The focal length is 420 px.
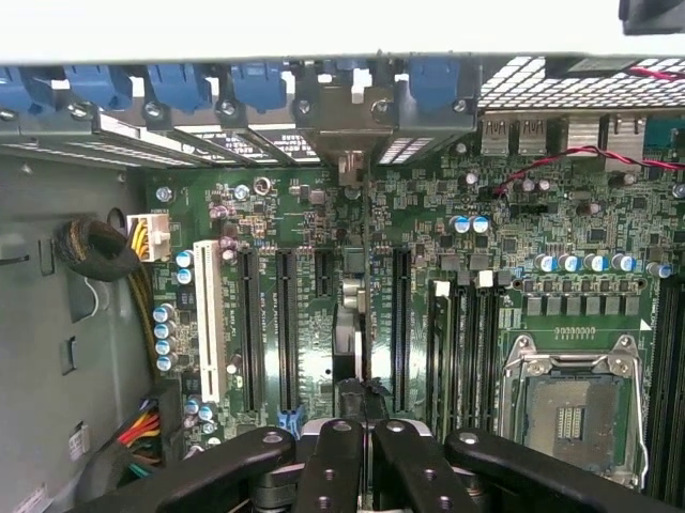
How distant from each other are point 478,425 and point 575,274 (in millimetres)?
99

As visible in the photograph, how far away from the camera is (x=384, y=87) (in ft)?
0.357

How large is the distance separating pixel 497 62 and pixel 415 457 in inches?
4.11

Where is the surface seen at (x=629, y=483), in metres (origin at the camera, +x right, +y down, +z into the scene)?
(0.163, 0.126, 0.236)

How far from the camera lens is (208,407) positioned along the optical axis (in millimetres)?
233

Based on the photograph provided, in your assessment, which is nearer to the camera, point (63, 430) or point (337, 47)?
point (337, 47)

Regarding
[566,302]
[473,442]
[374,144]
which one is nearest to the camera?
[473,442]

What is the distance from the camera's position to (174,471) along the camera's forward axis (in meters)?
0.086

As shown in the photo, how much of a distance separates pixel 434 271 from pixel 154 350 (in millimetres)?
158

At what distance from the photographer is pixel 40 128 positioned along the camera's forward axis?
0.113 m

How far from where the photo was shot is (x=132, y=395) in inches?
8.71

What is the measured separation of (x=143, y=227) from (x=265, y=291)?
69 millimetres

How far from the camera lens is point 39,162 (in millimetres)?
157

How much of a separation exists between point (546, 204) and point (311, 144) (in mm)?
139

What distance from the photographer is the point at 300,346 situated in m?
0.232

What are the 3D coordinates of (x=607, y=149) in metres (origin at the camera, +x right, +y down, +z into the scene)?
(0.119, -0.050, 0.186)

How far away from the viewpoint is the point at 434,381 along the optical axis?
0.231 meters

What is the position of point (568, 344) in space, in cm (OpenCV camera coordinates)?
(12.4, 4.6, 22.9)

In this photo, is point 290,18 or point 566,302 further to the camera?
point 566,302

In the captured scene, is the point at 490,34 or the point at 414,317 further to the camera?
the point at 414,317

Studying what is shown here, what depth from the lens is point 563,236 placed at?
221mm

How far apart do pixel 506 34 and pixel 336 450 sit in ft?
0.295

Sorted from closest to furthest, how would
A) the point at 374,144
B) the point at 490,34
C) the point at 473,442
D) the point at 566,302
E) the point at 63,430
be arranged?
1. the point at 490,34
2. the point at 473,442
3. the point at 374,144
4. the point at 63,430
5. the point at 566,302
